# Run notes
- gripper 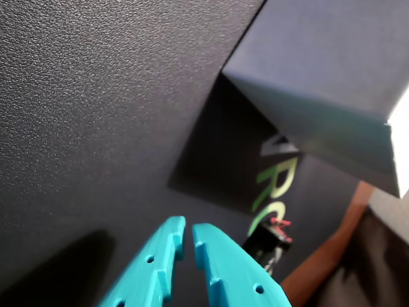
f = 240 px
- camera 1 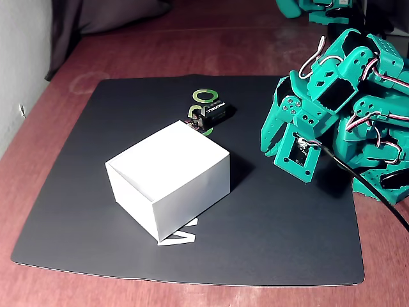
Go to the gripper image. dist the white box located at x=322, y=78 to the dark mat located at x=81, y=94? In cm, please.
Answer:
9 centimetres
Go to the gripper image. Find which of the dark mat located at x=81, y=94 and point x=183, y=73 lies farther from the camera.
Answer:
point x=183, y=73
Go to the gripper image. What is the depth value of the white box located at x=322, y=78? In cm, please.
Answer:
10 centimetres
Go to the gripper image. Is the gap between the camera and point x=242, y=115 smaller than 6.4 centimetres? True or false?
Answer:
false
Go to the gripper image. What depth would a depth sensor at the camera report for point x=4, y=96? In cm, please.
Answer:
7 centimetres
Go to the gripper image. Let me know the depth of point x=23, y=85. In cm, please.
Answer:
8 centimetres
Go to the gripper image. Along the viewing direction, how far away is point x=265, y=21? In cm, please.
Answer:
12 centimetres
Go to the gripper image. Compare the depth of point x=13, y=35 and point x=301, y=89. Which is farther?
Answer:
point x=301, y=89
